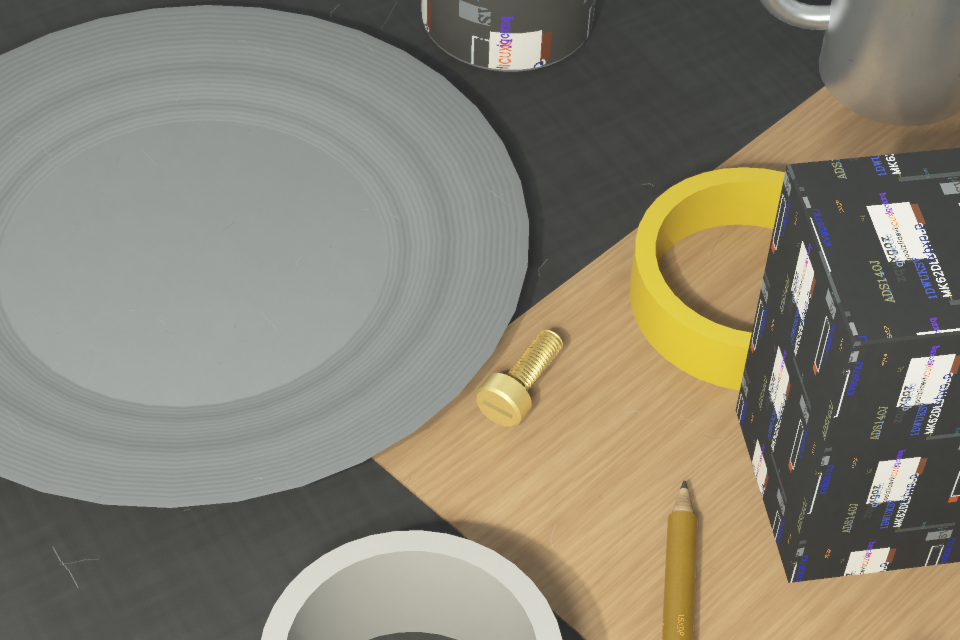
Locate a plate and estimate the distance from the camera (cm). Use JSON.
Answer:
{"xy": [238, 253], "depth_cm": 73.2}

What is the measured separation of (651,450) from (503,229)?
0.346 feet

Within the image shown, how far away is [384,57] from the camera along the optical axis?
0.79 m

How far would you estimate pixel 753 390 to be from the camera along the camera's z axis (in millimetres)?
666

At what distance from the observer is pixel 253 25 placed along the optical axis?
79.7 centimetres

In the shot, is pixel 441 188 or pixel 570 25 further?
pixel 570 25

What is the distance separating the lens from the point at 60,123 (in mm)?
768

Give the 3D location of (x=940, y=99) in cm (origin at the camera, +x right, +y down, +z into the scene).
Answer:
(18.7, -9.0, 78.4)

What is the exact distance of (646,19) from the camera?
83.3 centimetres

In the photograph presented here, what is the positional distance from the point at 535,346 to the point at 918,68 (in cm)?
20.4

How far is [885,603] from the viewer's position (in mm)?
643

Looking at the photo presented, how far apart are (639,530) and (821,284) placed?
0.13 meters

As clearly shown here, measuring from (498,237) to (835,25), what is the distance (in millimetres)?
175

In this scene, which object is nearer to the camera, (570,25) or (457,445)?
(457,445)

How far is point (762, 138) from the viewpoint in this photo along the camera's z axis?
0.79 meters

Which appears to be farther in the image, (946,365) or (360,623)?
(360,623)

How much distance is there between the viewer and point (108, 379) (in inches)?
27.20

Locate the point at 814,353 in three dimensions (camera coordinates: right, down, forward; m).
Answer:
(0.102, 0.010, 0.589)
